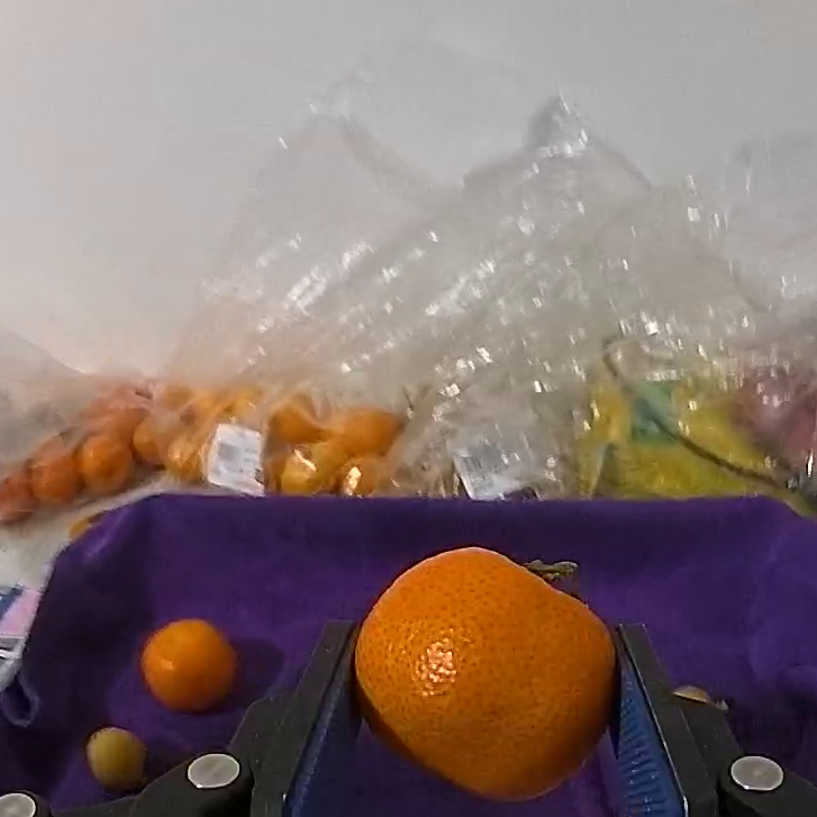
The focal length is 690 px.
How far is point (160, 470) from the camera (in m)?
0.45
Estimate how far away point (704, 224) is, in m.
0.24
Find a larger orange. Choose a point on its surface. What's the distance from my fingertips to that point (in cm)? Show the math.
Where the fingertips would meet: pixel (491, 656), depth ≈ 12.9 cm
Larger orange: pixel (483, 666), depth ≈ 9.7 cm
Ahead = object depth − fingertip depth = 9.7 − 12.9 = -3.2 cm
Right of the fingertips ≈ -0.1 cm
Down from the fingertips ≈ -0.7 cm
Total distance = √(ahead² + right² + down²) = √((-3.2)² + (-0.1)² + (-0.7)²) = 3.3 cm
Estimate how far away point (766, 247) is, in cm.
24.0
